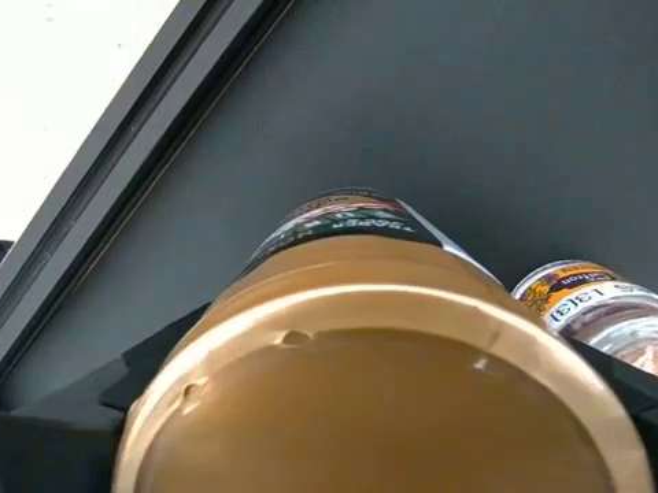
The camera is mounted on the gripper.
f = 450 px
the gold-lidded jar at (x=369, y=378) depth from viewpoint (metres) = 0.056
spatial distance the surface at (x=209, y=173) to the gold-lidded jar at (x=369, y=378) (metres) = 0.112
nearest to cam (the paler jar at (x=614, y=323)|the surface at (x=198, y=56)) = paler jar at (x=614, y=323)
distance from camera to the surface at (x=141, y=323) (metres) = 0.163
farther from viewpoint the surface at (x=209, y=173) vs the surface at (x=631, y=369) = surface at (x=209, y=173)
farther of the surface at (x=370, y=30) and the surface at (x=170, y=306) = surface at (x=170, y=306)
